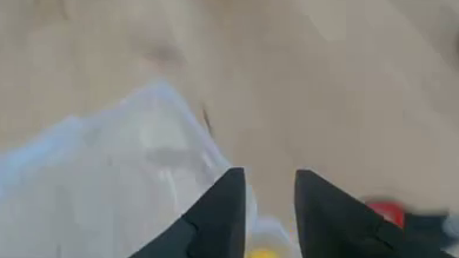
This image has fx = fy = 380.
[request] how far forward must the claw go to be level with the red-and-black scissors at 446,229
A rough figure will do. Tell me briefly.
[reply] Looks like 13 cm.
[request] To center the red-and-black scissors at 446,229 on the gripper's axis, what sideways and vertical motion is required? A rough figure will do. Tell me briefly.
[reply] About 14 cm right and 10 cm down.
